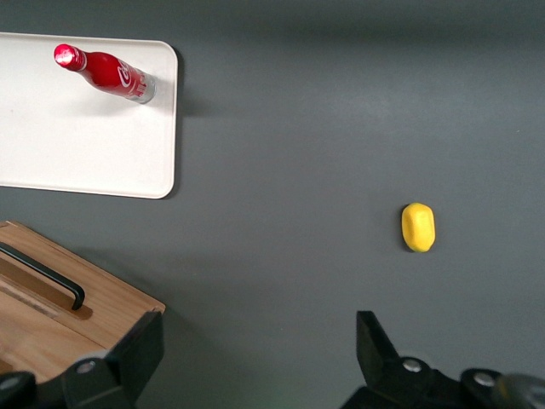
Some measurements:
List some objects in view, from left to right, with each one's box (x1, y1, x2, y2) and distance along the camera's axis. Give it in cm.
1. white tray: [0, 32, 178, 199]; 57.5 cm
2. wooden box: [0, 222, 165, 383]; 39.8 cm
3. red bottle: [54, 44, 156, 104]; 43.3 cm

